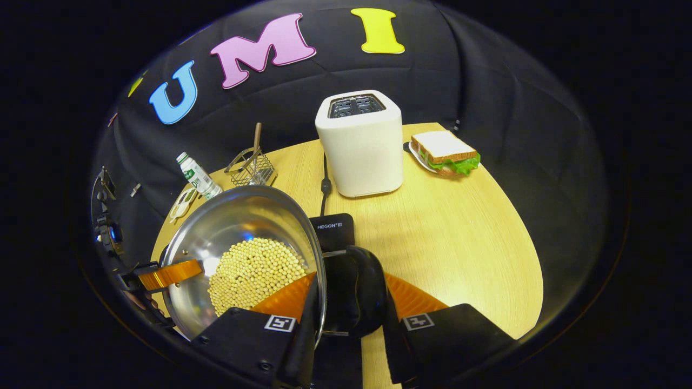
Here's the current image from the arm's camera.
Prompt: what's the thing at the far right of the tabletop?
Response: It's a sandwich with lettuce sticking out.

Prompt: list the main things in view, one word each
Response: letters, curtain, appliance, bottle, basket, table, pan, gripper, bread, lettuce

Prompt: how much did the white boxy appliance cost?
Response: Can't tell the price of the white appliance from a photo.

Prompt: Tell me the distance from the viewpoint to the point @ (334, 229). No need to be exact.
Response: 9 in

